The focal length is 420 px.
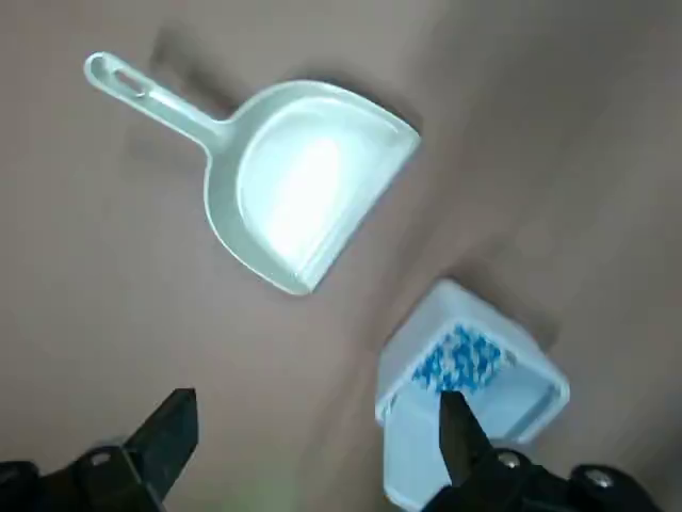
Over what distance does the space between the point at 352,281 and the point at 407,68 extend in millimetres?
243

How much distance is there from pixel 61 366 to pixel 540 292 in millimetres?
650

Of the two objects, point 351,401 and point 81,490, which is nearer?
point 81,490

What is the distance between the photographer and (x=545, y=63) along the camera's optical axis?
41.3 centimetres

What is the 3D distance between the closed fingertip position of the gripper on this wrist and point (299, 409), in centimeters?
44.3

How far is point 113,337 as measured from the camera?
558 mm

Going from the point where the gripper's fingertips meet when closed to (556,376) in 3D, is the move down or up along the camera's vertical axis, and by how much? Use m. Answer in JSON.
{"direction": "down", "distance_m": 0.059}

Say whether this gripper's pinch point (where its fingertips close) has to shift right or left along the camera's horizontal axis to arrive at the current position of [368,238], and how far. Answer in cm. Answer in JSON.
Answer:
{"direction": "right", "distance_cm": 3.8}

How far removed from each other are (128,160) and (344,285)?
0.966ft

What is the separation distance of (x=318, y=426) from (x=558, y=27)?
21.64 inches

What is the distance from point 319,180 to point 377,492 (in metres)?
0.46

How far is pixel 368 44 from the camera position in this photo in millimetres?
422

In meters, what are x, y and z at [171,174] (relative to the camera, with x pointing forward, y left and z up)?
(0.482, 0.201, 0.102)

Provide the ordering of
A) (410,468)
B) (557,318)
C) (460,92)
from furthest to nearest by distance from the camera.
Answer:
(557,318)
(460,92)
(410,468)

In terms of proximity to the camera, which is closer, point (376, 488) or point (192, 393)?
point (192, 393)

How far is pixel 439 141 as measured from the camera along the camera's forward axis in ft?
1.46

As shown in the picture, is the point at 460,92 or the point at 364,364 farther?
the point at 364,364

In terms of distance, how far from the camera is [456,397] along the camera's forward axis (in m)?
0.13

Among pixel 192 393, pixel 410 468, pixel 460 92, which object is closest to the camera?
pixel 192 393

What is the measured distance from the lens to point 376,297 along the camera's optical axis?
508 millimetres

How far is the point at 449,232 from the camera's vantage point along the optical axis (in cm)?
47.6

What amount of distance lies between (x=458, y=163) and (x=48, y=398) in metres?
0.65

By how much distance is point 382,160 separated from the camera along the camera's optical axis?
17.89 inches

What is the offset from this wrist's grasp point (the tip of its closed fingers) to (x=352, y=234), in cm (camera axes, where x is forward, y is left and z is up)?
(32.9, -1.9, 8.3)

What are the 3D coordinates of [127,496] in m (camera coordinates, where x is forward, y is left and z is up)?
(0.077, 0.040, -0.044)

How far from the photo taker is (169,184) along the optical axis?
486mm

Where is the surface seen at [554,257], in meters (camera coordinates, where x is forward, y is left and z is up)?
(0.475, -0.244, 0.005)
